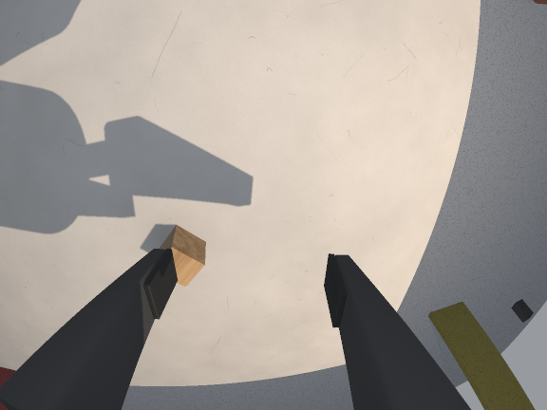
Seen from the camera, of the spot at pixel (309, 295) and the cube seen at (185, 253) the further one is the spot at pixel (309, 295).
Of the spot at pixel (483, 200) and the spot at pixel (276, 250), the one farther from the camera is the spot at pixel (483, 200).
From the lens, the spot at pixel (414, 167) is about one hundred sixty-one millimetres away.
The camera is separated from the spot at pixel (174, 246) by one hundred thirty-six millimetres.
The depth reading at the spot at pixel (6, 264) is one hundred thirty-nine millimetres.
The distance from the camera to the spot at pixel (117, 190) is one hundred thirty-five millimetres.
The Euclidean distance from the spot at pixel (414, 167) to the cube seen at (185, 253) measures one hundred forty-eight millimetres.
